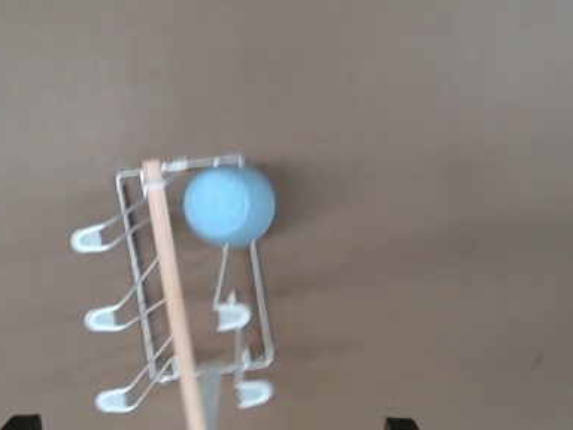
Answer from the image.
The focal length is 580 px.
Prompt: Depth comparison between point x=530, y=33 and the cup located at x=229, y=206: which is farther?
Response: Point x=530, y=33.

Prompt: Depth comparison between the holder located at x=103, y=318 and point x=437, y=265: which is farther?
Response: Point x=437, y=265.

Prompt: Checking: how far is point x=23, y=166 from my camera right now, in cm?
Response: Approximately 59.0 cm.

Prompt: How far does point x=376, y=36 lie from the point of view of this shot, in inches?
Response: Approximately 23.4 in.

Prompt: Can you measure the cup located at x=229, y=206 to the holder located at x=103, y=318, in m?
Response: Approximately 0.141 m.

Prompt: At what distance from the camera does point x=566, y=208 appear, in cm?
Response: Approximately 63.2 cm.

